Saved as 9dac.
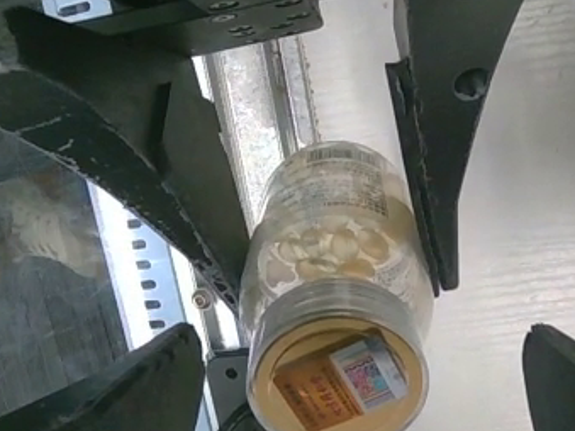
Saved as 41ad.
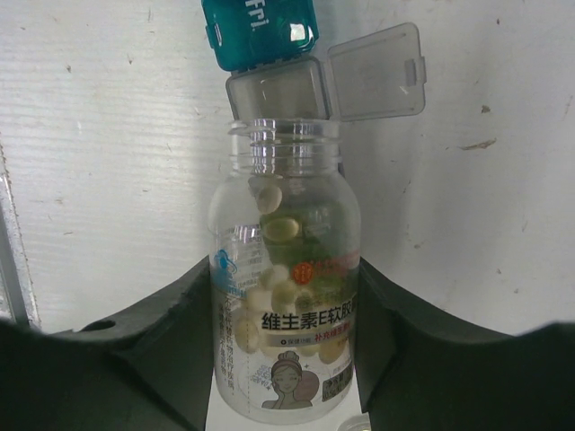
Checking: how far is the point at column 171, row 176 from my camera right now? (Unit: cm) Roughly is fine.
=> about 17 centimetres
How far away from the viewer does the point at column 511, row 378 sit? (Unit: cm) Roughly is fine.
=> about 4 centimetres
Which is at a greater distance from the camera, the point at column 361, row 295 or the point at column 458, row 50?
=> the point at column 458, row 50
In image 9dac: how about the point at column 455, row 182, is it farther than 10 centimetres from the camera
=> yes
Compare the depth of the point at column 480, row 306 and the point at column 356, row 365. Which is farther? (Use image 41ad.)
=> the point at column 480, row 306
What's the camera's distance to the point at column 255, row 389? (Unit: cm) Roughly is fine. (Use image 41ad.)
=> about 11 centimetres
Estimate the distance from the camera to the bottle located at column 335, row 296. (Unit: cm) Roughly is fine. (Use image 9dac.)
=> about 14 centimetres
